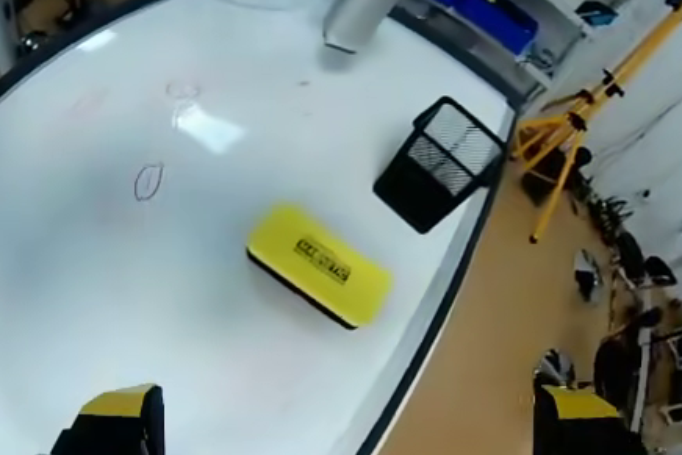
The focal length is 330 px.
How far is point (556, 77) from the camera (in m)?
1.413
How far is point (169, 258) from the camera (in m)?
0.232
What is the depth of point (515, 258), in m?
1.485
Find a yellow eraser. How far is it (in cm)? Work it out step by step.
Location: (290, 243)
Endpoints: (260, 223), (379, 309)
Size in pixels = √((379 − 260)² + (309 − 223)²) = 147 px
Actual size ≈ 11.1 cm
Distance = focal length × actual size ÷ size in pixels = 330 × 11.1 ÷ 147 = 24.9 cm
